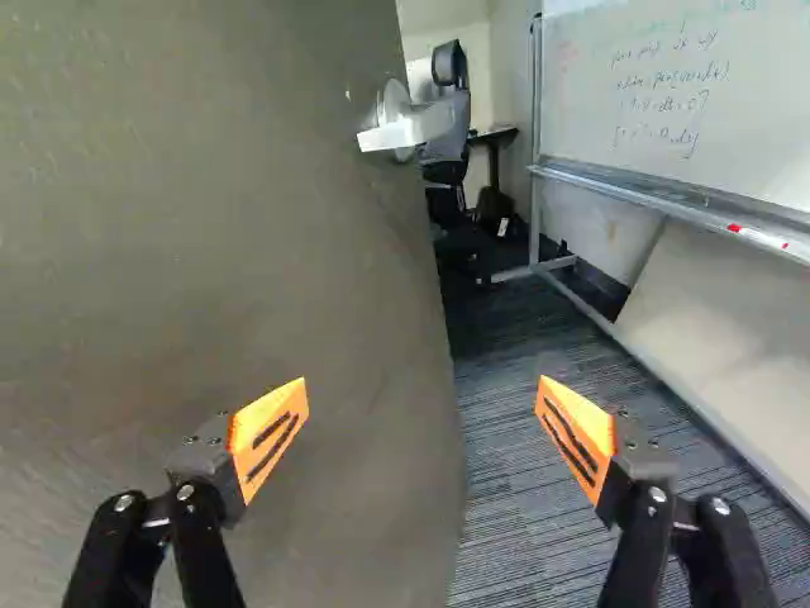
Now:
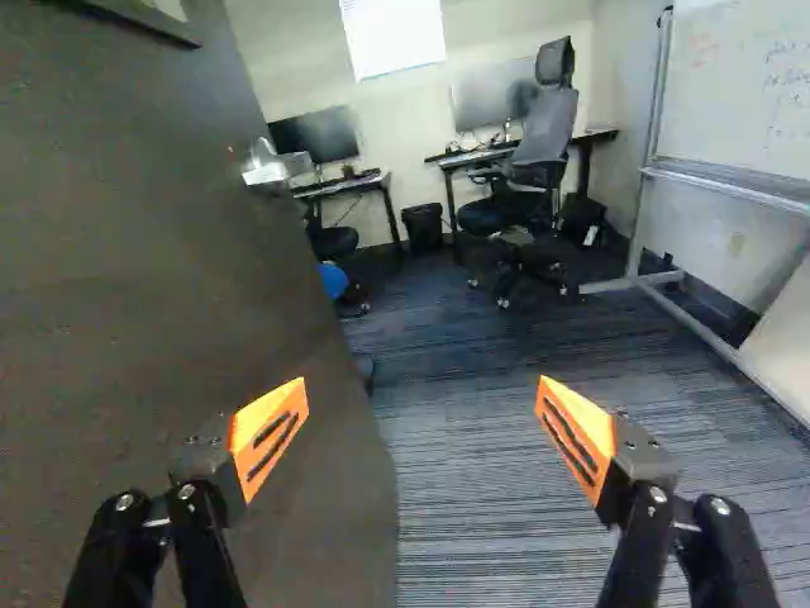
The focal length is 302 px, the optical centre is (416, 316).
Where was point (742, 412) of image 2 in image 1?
[620, 374]
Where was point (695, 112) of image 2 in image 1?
[564, 114]
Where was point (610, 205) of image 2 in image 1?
[517, 198]
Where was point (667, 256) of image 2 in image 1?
[563, 243]
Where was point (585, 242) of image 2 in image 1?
[499, 233]
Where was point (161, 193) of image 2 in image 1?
out of view
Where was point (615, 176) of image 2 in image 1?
[518, 172]
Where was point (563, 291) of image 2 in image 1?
[479, 281]
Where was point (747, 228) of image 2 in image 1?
[618, 216]
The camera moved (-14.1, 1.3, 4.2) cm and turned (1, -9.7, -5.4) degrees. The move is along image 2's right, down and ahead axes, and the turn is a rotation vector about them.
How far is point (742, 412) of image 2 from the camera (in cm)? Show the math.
Same point in image 1: (620, 374)
Lens distortion: too large to triangulate
Estimated depth ≈ 98.6 cm
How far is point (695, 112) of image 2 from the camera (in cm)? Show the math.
Same point in image 1: (564, 114)
Lens distortion: too large to triangulate
Estimated depth ≈ 106.4 cm
